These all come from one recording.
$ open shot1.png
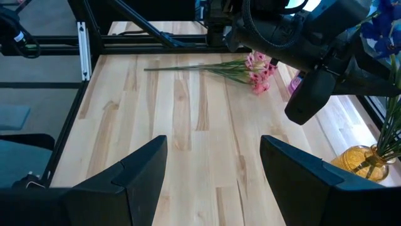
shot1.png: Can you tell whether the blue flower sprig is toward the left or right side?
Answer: right
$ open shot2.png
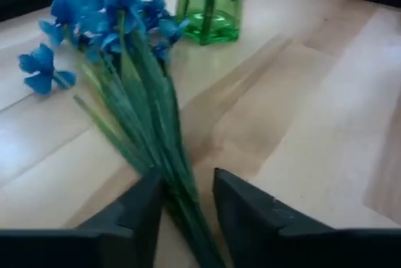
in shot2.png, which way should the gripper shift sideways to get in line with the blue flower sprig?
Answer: left
